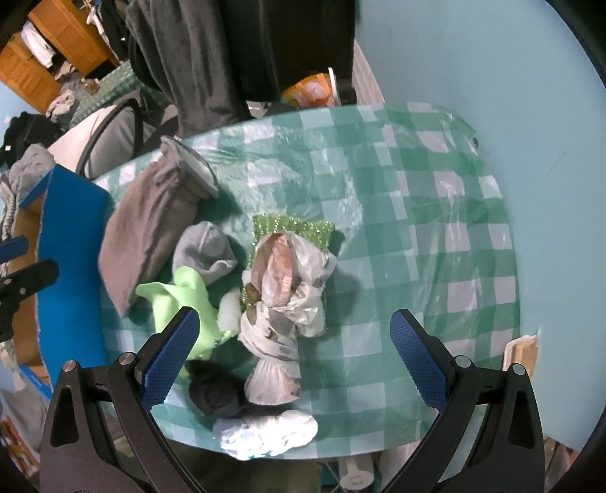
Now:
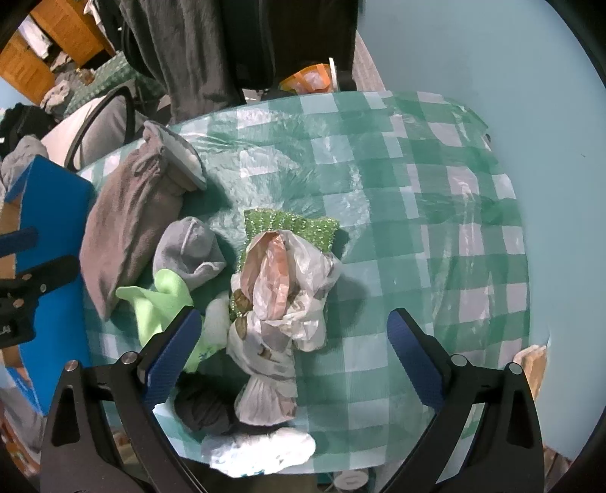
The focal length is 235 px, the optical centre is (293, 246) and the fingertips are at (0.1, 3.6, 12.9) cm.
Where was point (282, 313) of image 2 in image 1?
[286, 300]
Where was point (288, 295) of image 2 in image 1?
[291, 285]
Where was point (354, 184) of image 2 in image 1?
[348, 191]
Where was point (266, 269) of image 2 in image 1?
[272, 263]
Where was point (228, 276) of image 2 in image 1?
[239, 272]
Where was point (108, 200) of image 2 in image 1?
[129, 207]
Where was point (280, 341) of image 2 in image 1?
[284, 325]
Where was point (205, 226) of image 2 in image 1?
[219, 229]
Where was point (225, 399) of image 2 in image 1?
[236, 381]
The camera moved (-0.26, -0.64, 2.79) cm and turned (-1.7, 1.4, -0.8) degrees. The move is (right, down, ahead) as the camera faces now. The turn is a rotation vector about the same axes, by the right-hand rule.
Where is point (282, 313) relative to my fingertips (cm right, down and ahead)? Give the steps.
Same point in image 1: (286, 300)
Lens distortion: small
Without the rotation = (286, 300) rotated by (1.7, -1.4, 0.8) degrees = (280, 293)
Shift in y = 293 - 313 = -20 px
Pixels from centre = 293 - 246 = 47 px
Depth = (focal length * move down - pixels from centre * move ahead) / shift = (235 * (-0.64) - 47 * 2.79) / (-20) = (-150.4 - 131.13) / (-20) = -281.53 / (-20) = 14.1 cm
Right of the camera: about -0.7 cm
Down from the camera: about 4.2 cm
From the fingertips = (right, down, depth) - fingertips = (-0.7, 4.2, 14.1) - (0.1, 3.6, 12.9) = (-0.8, 0.6, 1.2) cm
Would closing now pinch that exact spot? maybe
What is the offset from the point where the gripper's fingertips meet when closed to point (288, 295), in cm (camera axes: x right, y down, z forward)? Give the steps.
Same point in image 1: (291, 285)
Lens distortion: small
Without the rotation = (291, 285) rotated by (1.7, -1.4, 0.8) degrees = (285, 278)
Shift in y = 278 - 295 = -17 px
Pixels from centre = 278 - 246 = 32 px
Depth = (focal length * move down - pixels from centre * move ahead) / shift = (235 * (-0.64) - 32 * 2.79) / (-17) = (-150.4 - 89.28) / (-17) = -239.68 / (-17) = 14.1 cm
Right of the camera = (x - centre x) * depth / focal length = (288 - 293) * 14.1 / 235 = -0.3 cm
Down from the camera = (y - centre y) * depth / focal length = (295 - 246) * 14.1 / 235 = 2.9 cm
From the fingertips = (right, down, depth) - fingertips = (-0.3, 2.9, 14.1) - (0.1, 3.6, 12.9) = (-0.4, -0.7, 1.2) cm
Would closing now pinch that exact spot? maybe
